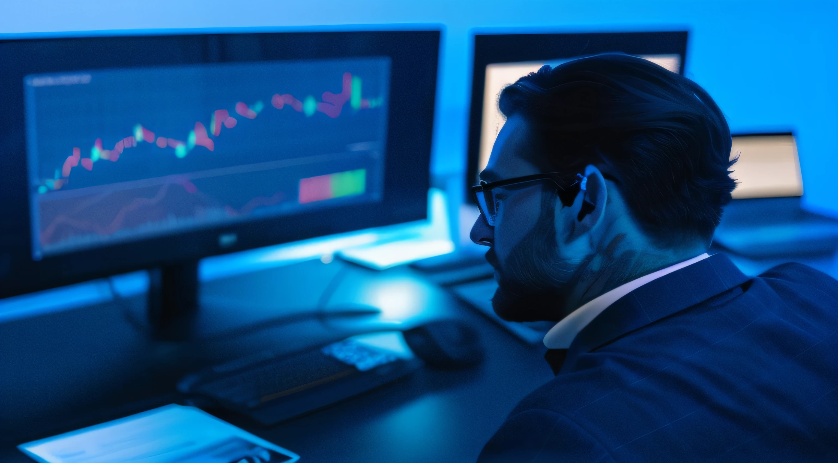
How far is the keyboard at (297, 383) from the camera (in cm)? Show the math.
Edge pixels: (188, 393), (401, 333)
Physical size ≈ 32.9 cm
Apparent size = sqrt((401 - 188)^2 + (393 - 333)^2) = 221 px
Focal length ≈ 710 px
Distance from the camera = focal length * physical size / apparent size = 710 * 32.9 / 221 = 105.7 cm
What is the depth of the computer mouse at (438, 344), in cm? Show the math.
Edge pixels: (411, 349), (479, 338)
Physical size ≈ 11.4 cm
Apparent size = sqrt((479 - 411)^2 + (349 - 338)^2) = 69 px
Distance from the camera = focal length * physical size / apparent size = 710 * 11.4 / 69 = 117.3 cm
